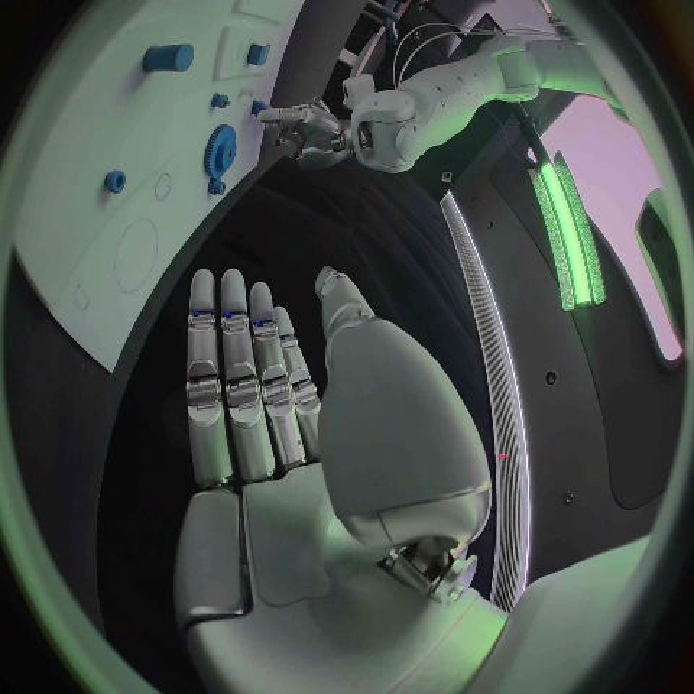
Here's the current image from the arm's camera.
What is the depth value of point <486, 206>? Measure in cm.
165.8 cm.
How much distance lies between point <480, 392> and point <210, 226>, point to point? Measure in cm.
149.4 cm.
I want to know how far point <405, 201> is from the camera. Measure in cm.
148.6 cm.
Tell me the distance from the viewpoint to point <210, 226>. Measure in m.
0.274 m.
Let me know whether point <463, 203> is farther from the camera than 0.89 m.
Yes.
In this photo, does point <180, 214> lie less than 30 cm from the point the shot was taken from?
Yes.
